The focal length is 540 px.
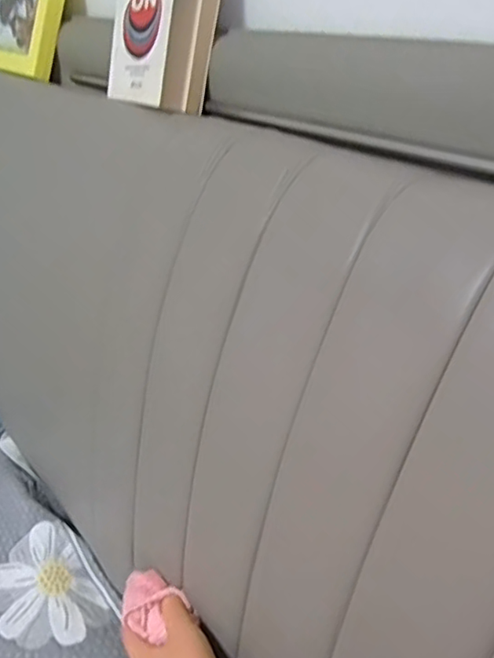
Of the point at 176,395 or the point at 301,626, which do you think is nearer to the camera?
the point at 301,626

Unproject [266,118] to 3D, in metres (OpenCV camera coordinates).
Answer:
(0.016, -0.174, 0.437)

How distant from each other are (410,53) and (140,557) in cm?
49.1

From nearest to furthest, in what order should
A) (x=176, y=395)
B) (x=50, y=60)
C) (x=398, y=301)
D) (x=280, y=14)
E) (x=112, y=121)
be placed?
(x=398, y=301), (x=176, y=395), (x=112, y=121), (x=50, y=60), (x=280, y=14)

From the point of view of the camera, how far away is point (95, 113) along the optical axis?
22.26 inches

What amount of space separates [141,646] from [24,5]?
74.6 cm

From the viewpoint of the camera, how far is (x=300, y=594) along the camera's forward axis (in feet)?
1.176

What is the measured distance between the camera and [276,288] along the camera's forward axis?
0.381 m

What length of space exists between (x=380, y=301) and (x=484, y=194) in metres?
0.086

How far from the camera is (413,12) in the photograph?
0.686m

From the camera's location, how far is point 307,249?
1.214 feet

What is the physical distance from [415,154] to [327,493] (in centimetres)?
22.6

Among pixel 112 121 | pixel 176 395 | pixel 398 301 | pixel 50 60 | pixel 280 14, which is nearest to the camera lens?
pixel 398 301

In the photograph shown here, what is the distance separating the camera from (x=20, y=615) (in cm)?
60.6

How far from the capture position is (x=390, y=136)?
0.363 meters

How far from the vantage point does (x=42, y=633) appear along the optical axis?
59.0cm

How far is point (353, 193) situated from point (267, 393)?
14.7cm

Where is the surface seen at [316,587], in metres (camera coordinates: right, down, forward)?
(0.044, 0.164, 0.347)

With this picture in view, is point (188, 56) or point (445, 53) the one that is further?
point (188, 56)

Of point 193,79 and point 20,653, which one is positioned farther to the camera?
point 20,653

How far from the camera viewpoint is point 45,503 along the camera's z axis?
2.390 feet

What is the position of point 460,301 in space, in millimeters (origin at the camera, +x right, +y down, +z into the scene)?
(117, -15, 295)

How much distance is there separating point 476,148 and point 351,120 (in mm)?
93
